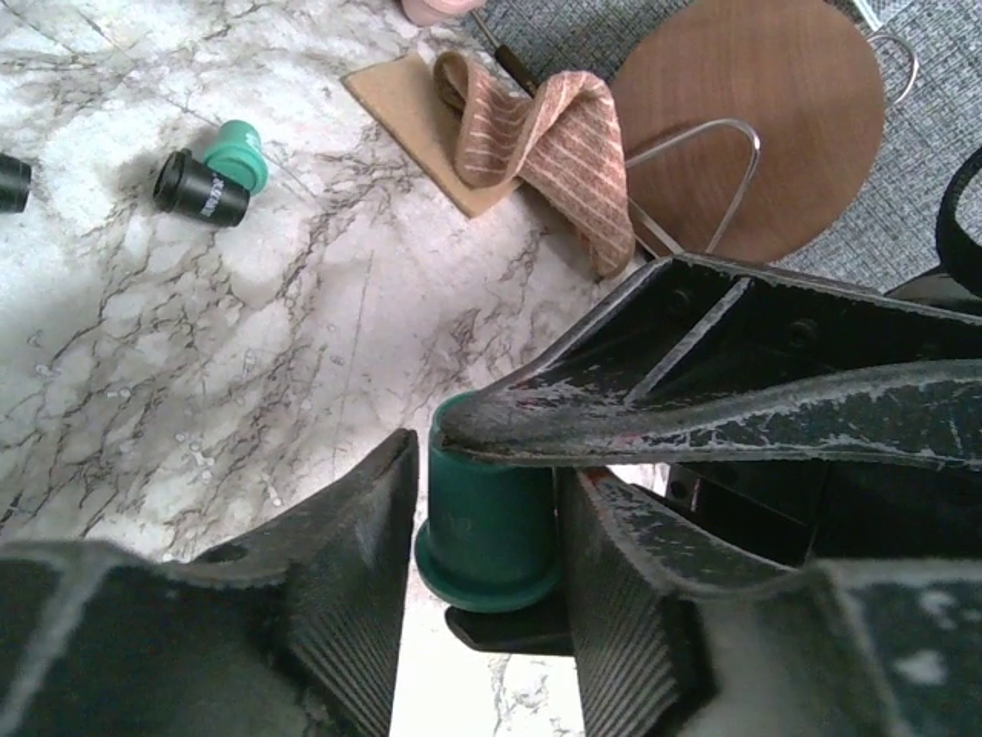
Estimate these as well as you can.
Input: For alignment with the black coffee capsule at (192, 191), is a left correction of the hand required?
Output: Yep.
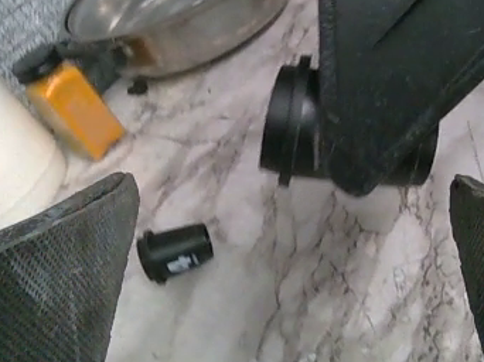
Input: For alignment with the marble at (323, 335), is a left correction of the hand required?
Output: Nope.
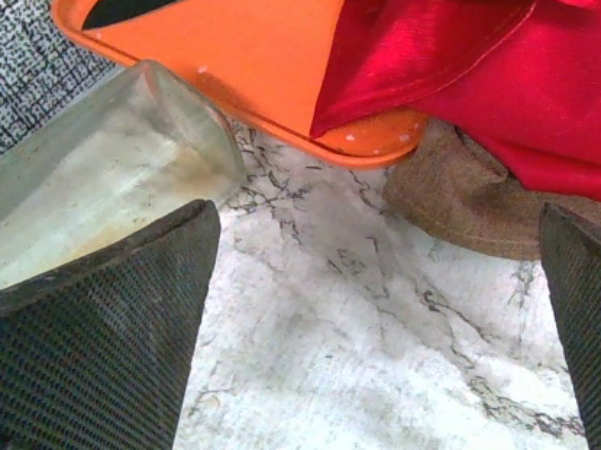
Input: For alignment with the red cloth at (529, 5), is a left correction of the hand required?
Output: Nope.
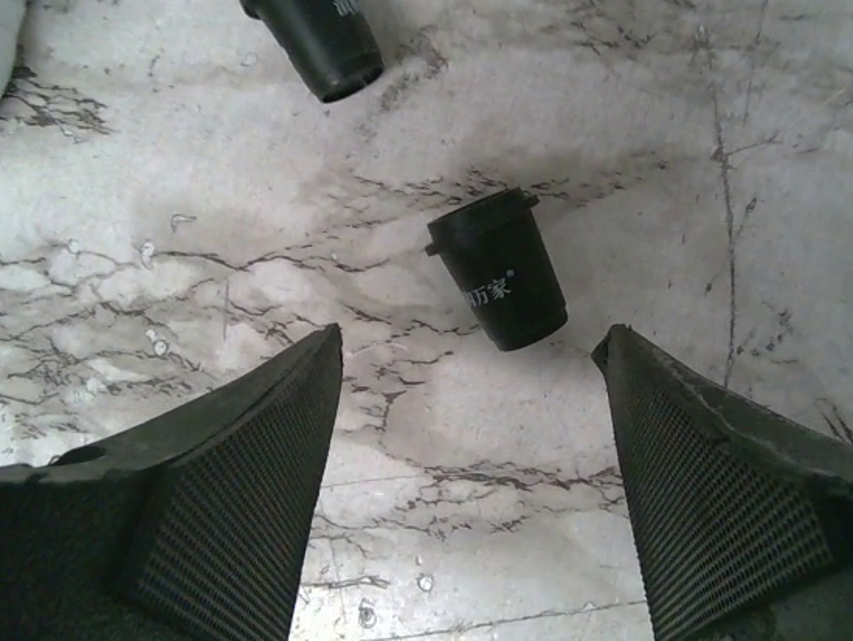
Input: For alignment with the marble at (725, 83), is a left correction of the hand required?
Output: Nope.
